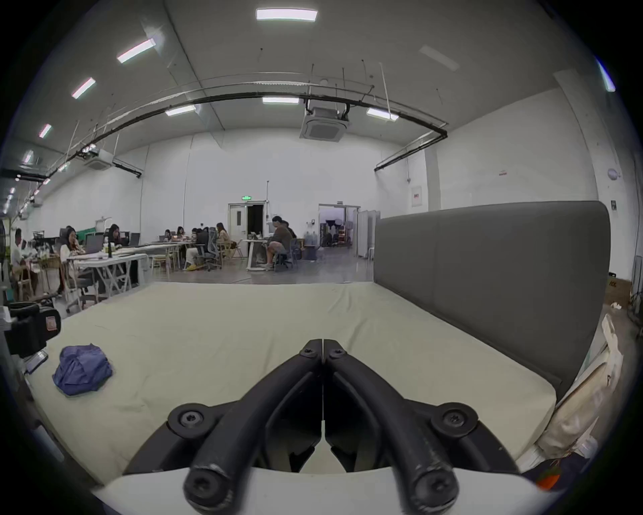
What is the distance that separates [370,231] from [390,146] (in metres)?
4.451

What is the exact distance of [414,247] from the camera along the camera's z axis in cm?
96.3

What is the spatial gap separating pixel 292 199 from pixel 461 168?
264.79 inches

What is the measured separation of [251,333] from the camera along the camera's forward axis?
0.678 m

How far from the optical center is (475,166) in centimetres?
477.9

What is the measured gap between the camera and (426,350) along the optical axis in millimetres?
541

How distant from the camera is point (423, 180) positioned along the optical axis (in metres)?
6.876

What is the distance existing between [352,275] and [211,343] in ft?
13.090

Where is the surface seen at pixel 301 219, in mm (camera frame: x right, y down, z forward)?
(-782, -1461, 7198)

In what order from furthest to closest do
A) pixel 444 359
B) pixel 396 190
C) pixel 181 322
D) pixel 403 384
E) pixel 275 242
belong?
pixel 396 190
pixel 275 242
pixel 181 322
pixel 444 359
pixel 403 384

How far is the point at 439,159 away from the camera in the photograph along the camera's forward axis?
648.1 cm

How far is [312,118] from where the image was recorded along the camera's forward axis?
3.253 m

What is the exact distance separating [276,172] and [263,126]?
6.954 feet

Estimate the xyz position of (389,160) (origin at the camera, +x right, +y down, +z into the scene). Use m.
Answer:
(3.075, -4.408, 7.535)

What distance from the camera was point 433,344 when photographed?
0.564 metres

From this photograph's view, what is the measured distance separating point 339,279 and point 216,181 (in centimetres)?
605.4

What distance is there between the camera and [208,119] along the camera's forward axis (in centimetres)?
439.0

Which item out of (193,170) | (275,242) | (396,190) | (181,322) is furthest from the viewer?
(396,190)

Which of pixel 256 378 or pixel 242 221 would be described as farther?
pixel 242 221

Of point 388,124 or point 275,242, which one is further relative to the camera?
point 388,124

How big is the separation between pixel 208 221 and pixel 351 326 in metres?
7.381

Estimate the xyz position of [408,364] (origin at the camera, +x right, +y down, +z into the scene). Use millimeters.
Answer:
(263, 325, 481)

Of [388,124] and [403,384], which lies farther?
[388,124]
